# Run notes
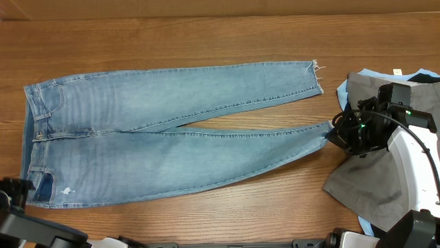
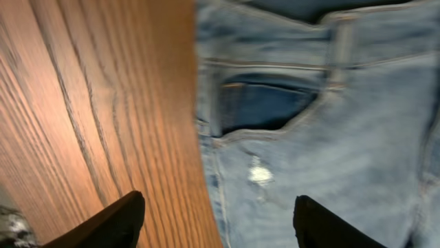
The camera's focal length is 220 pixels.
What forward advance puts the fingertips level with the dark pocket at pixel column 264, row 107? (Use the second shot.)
0.099 m
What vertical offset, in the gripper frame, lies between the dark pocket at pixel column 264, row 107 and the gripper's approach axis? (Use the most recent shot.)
0.005 m up
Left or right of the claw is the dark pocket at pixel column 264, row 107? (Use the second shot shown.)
right
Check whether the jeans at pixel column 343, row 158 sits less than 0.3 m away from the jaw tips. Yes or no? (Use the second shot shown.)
yes
